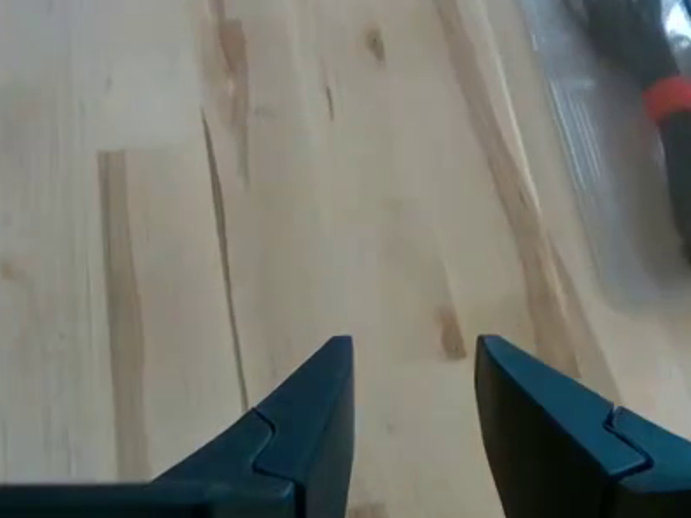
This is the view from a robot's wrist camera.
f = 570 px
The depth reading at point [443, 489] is 20 cm.
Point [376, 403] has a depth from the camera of 21 cm.
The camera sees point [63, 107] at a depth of 25 cm.
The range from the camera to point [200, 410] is 20 cm.
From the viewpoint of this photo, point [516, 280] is 23 cm away.
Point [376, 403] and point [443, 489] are 4 cm apart.
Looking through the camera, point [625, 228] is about 25 cm away.
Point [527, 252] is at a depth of 24 cm.
